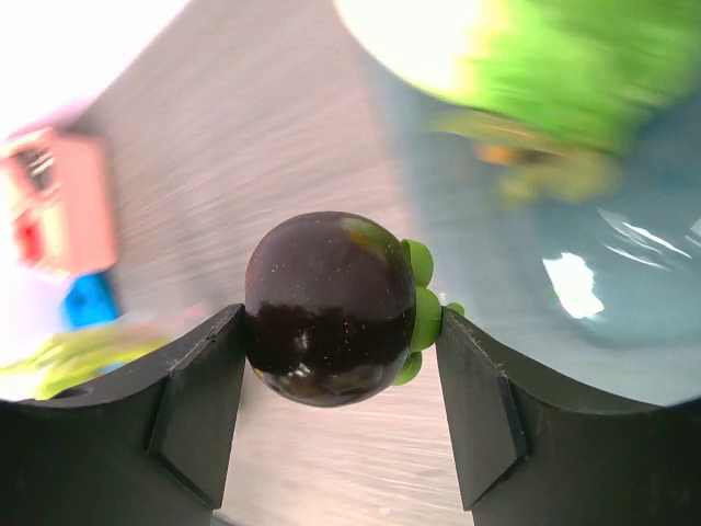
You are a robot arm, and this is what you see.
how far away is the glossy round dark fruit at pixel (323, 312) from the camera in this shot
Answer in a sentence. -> Its depth is about 11.5 cm.
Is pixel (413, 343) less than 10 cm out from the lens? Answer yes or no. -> No
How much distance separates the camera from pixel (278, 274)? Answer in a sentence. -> It's roughly 12.1 cm from the lens.
